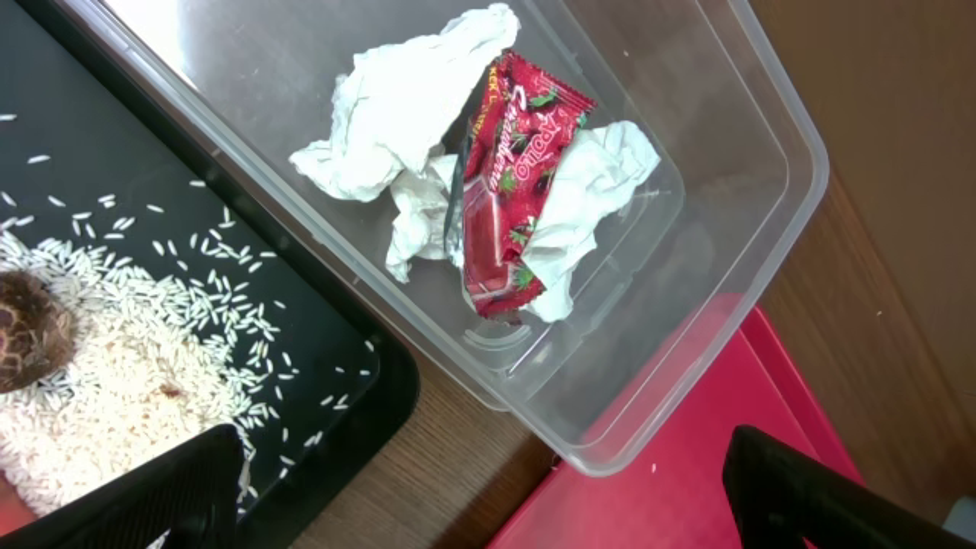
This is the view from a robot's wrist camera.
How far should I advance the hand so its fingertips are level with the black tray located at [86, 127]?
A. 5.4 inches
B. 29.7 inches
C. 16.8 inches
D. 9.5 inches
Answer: A.
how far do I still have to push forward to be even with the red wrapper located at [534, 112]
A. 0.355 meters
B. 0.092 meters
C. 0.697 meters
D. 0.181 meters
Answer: D.
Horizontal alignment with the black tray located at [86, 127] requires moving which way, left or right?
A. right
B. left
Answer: B.
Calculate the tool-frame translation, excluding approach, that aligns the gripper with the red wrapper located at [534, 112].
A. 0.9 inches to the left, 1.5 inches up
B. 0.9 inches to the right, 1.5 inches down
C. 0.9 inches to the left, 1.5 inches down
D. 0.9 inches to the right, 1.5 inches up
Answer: D.
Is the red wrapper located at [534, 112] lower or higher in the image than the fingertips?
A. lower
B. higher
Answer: B.
